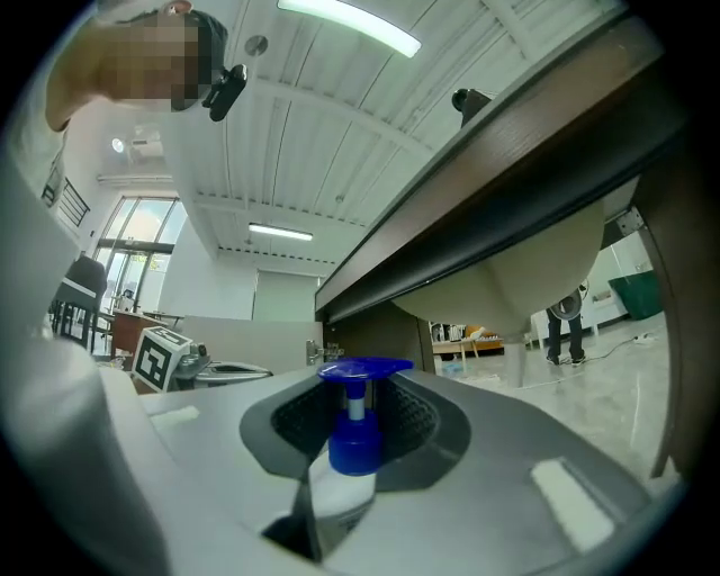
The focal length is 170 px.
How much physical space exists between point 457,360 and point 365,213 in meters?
3.433

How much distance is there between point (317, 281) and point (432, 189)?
5.196 metres

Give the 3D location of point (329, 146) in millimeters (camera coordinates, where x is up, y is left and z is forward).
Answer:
(1805, 402, 1900)

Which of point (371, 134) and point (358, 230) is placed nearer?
point (371, 134)

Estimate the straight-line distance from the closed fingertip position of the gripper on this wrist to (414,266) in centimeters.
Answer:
12.6

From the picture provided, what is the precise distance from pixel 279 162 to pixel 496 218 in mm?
2817

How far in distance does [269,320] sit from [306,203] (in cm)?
310.5

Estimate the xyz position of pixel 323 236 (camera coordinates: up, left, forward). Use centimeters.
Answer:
(107.7, 85.2, 392.2)

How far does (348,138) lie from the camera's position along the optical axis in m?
1.821

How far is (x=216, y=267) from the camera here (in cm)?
374.0

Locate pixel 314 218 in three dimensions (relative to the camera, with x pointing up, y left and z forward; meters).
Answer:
(1.223, 0.866, 3.118)

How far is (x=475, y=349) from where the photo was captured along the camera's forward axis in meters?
2.093

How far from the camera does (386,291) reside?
0.230m

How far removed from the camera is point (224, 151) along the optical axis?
63.42 inches

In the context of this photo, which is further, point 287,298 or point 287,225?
point 287,298

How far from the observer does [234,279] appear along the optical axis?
3.918 metres

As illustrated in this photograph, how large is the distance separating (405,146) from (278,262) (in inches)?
166.63

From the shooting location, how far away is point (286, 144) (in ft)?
5.831

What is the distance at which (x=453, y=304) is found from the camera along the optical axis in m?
0.250

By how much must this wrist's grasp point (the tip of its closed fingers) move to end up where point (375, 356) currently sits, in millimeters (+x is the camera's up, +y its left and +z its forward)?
(-185, -58, 413)

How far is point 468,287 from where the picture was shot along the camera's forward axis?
0.210 metres

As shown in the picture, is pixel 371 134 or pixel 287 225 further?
pixel 287 225

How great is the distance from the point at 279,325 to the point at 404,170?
2.820 meters

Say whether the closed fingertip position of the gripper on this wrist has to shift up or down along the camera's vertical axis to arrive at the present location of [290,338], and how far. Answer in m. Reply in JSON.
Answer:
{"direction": "down", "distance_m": 0.089}

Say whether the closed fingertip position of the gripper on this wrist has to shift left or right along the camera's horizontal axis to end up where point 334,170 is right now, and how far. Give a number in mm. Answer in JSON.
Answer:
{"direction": "left", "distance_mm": 361}

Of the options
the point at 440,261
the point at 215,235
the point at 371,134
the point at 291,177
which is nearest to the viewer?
the point at 440,261

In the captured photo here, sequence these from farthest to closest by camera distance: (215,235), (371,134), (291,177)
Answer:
(215,235)
(291,177)
(371,134)
